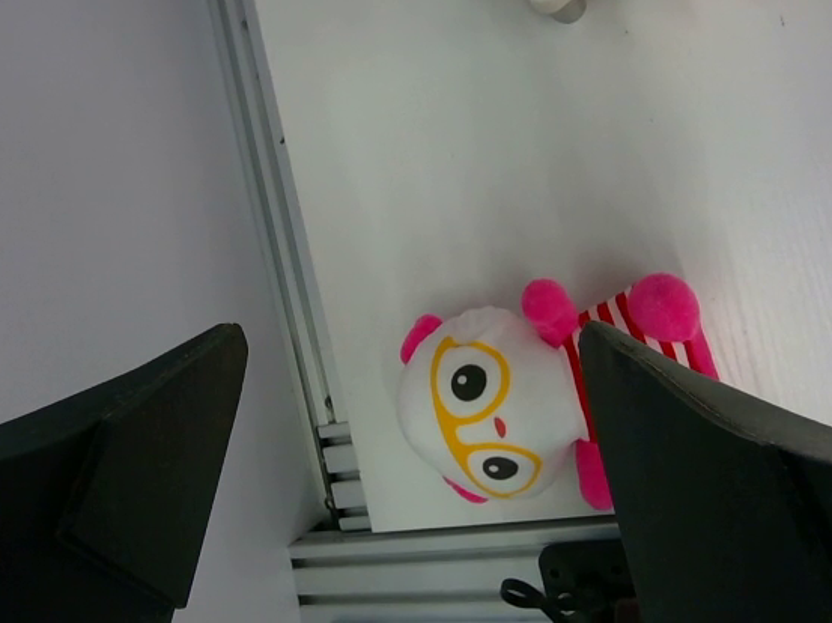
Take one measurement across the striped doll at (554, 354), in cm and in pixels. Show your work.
Real size: about 11.0 cm
Opposite edges: (551, 279), (560, 466)
Size in the image = sqrt((560 - 551)^2 + (466 - 279)^2) = 187 px
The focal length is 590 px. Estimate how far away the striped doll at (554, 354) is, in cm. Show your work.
Depth = focal length * real size / size in the image = 590 * 11.0 / 187 = 34.7 cm
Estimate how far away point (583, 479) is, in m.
0.34
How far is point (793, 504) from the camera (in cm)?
6.5
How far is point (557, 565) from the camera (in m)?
0.39
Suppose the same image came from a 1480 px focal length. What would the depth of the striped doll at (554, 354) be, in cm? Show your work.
Depth = focal length * real size / size in the image = 1480 * 11.0 / 187 = 87.1 cm
